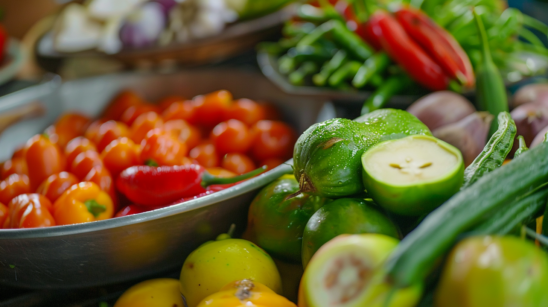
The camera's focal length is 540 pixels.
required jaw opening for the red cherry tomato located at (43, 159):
2.8 cm
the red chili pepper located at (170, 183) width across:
2.1 cm
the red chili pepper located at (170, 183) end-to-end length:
8.8 cm
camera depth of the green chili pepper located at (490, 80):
37.6 cm
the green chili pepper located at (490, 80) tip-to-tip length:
8.6 cm
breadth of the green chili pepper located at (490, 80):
1.8 cm
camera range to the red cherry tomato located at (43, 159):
36.6 cm
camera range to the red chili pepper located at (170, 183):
31.3 cm
